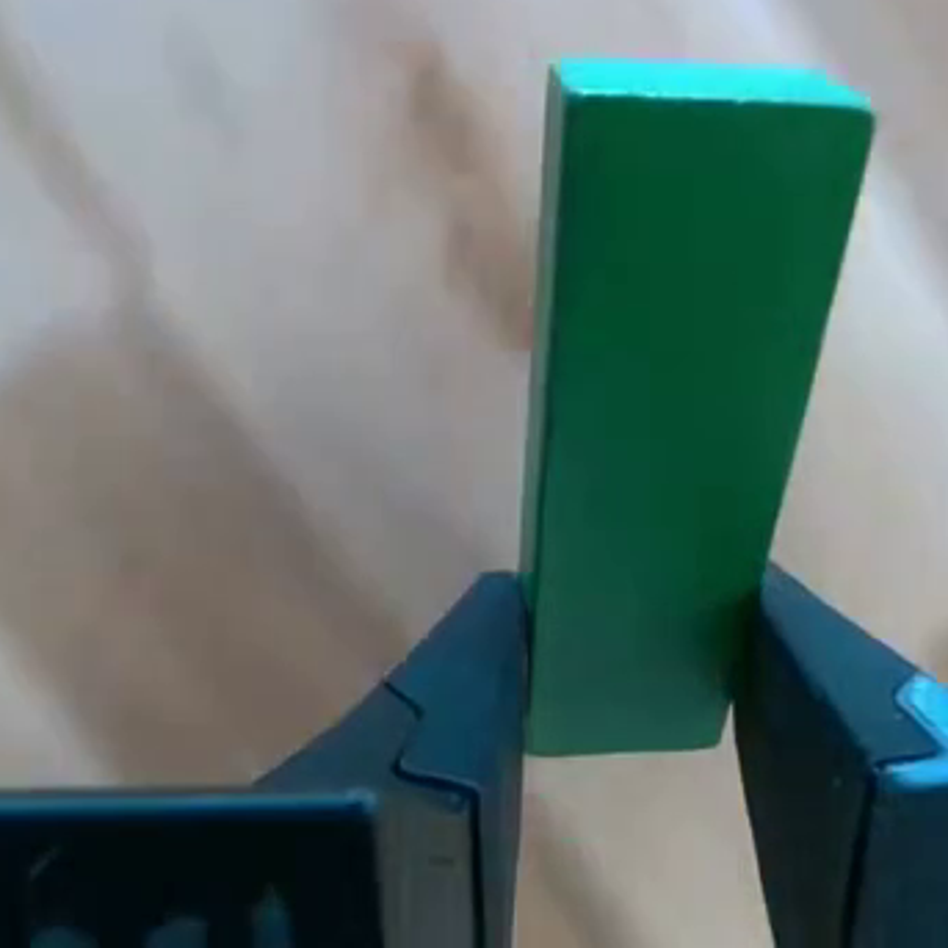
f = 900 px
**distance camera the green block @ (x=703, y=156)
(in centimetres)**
around 6.8 cm

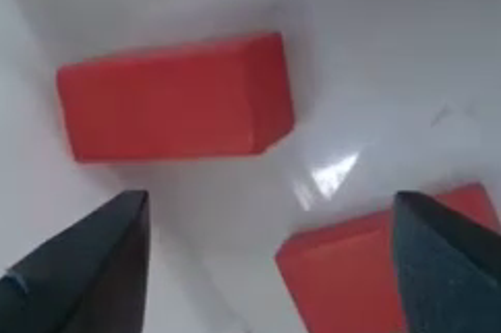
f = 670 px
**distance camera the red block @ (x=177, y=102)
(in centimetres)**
around 18.3 cm

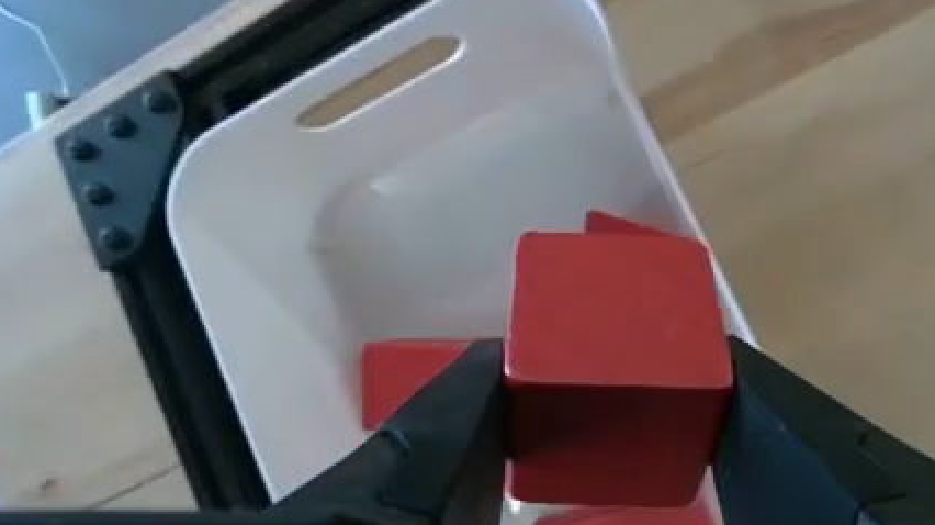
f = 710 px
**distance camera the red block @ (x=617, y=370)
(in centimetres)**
around 9.0 cm

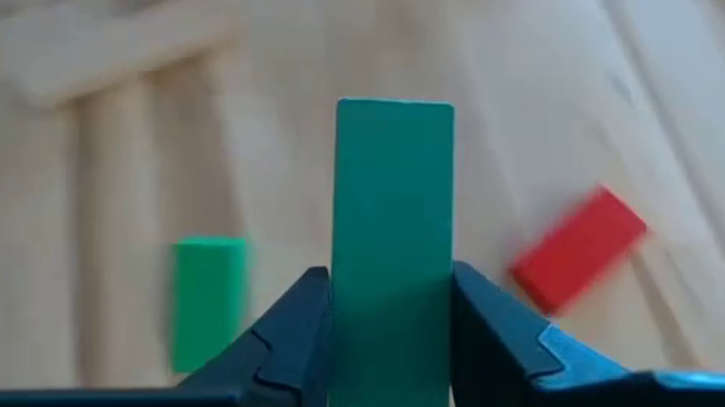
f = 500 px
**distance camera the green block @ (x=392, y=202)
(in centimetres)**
around 9.7 cm

